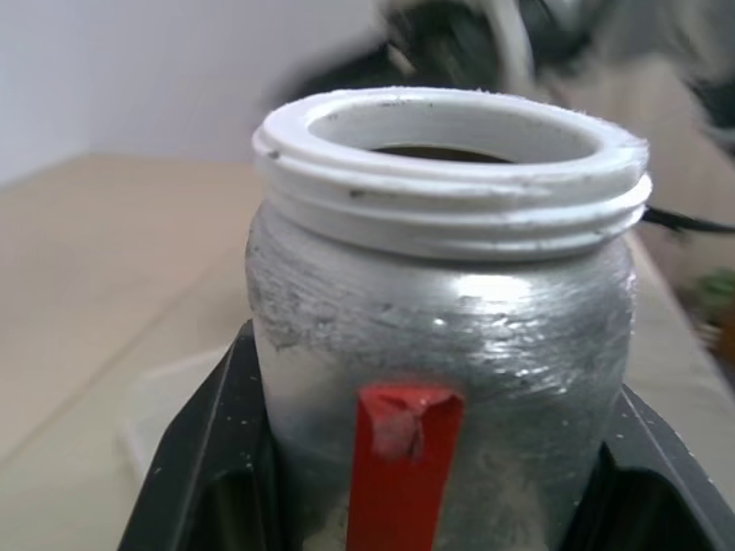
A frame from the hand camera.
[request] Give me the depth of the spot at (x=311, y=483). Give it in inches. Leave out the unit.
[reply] 2.4
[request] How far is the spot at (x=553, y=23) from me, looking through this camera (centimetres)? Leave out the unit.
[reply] 23.7
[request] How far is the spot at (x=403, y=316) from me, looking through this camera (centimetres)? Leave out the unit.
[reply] 5.3
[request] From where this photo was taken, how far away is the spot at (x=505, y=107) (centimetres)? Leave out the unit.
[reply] 6.9
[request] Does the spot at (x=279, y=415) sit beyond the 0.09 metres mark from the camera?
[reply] no
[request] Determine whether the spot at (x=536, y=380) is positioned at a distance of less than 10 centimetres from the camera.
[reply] yes
